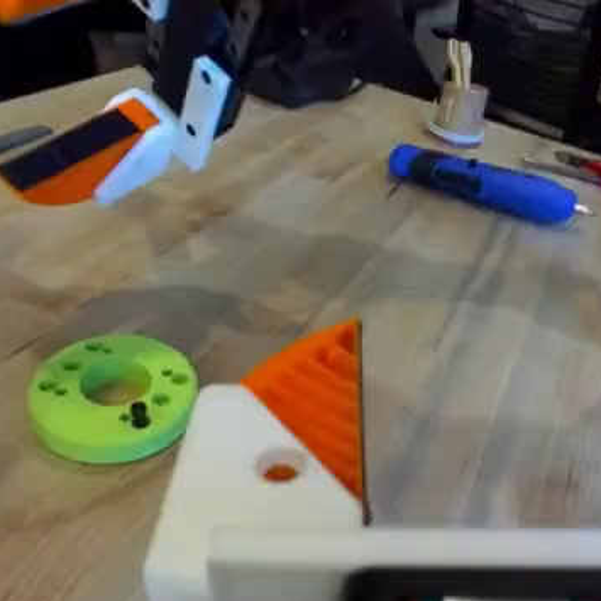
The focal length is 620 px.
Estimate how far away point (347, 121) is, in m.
0.82
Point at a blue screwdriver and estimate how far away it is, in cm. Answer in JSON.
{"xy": [518, 193], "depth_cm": 64.4}
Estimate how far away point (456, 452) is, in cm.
37.9
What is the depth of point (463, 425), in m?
0.40
